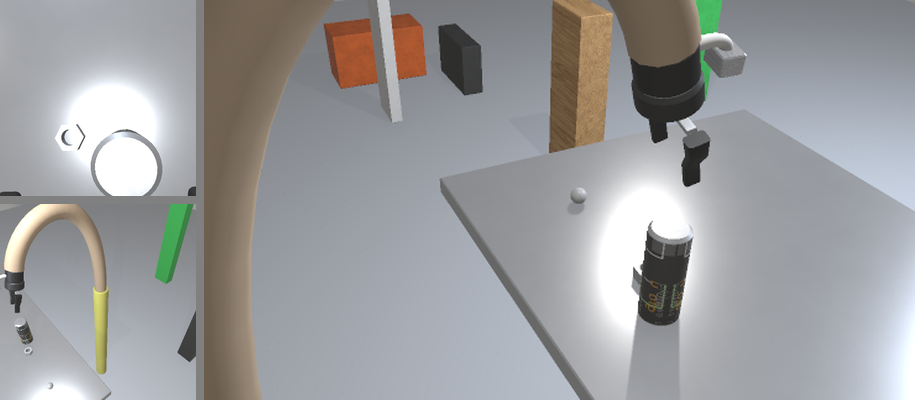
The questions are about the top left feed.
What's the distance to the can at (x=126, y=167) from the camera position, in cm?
18.5 centimetres.
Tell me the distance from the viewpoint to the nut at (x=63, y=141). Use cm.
31.4 centimetres.
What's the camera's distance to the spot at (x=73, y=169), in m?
0.321 metres.
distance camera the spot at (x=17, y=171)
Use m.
0.329 metres.
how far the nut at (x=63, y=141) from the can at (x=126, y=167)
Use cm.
14.5 centimetres.
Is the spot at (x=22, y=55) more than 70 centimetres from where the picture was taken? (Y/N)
N.
